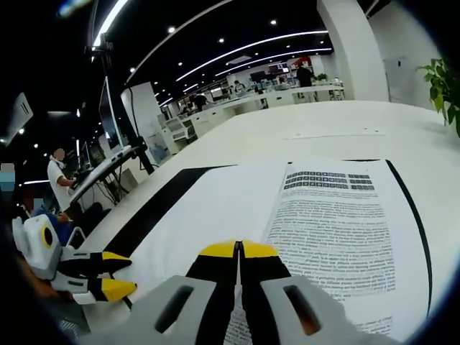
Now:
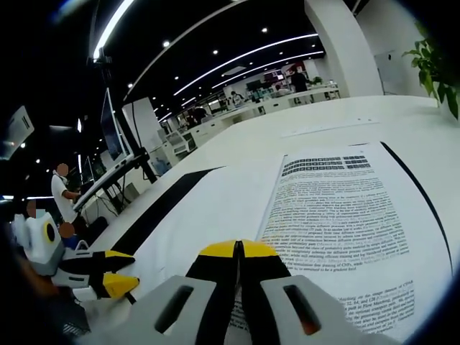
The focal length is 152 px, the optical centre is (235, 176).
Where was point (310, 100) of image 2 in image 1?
[313, 97]
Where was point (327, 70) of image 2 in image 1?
[333, 67]
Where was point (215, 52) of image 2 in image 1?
[221, 40]
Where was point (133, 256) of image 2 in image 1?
[130, 258]
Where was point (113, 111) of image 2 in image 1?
[111, 102]
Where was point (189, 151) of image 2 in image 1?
[188, 138]
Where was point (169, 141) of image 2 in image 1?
[169, 127]
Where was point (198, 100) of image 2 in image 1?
[200, 86]
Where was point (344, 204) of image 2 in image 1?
[344, 231]
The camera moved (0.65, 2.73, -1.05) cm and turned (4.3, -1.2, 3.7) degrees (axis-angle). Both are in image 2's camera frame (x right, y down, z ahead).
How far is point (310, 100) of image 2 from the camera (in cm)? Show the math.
Same point in image 1: (313, 97)
Lens distortion: too large to triangulate
Estimated depth ≈ 371.1 cm
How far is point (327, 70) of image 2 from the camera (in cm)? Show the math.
Same point in image 1: (333, 67)
Lens distortion: too large to triangulate
Estimated depth ≈ 417.5 cm
